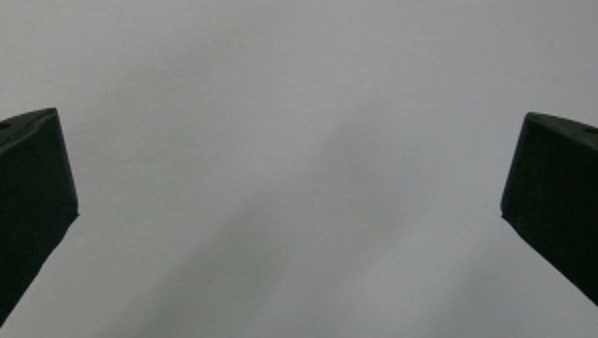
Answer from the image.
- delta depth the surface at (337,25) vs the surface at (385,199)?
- 28 mm
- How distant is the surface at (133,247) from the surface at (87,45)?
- 89 mm
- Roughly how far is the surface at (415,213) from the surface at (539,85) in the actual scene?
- 81 mm
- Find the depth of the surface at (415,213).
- 160 mm
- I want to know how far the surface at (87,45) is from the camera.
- 174 mm
